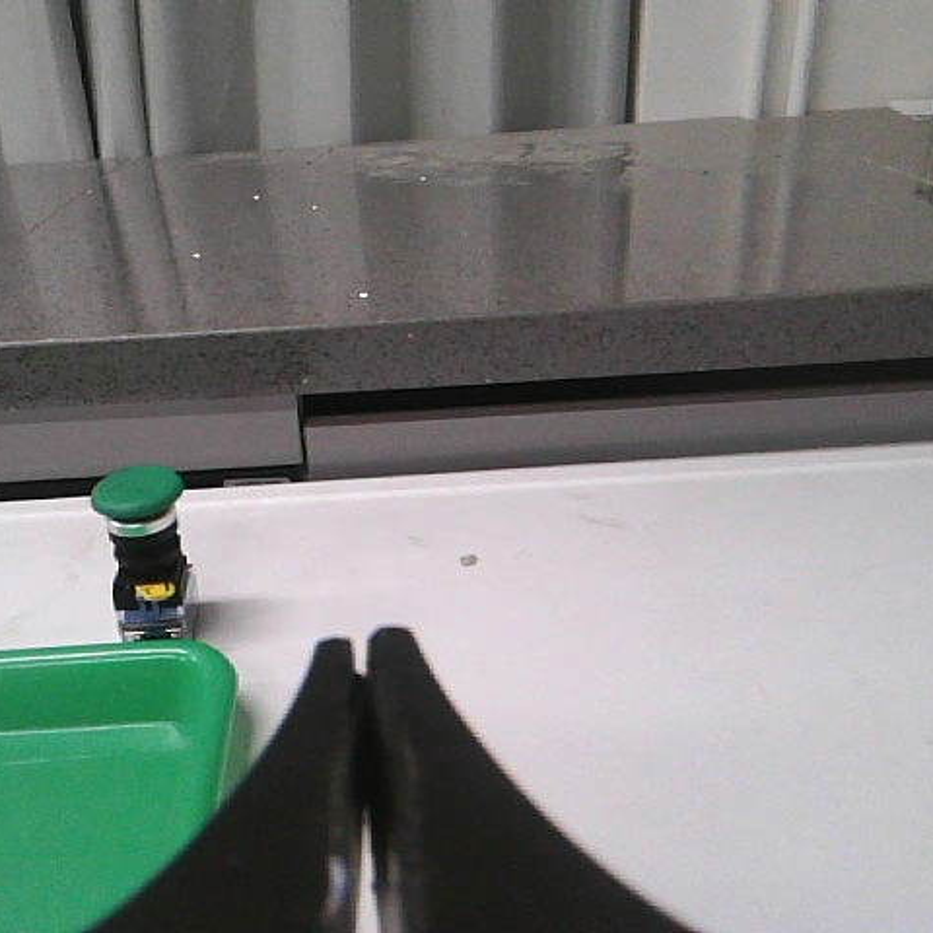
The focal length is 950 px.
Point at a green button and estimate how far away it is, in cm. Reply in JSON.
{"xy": [135, 494], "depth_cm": 39.7}
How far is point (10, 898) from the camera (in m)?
0.31
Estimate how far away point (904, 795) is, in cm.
33.3
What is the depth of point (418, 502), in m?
0.53
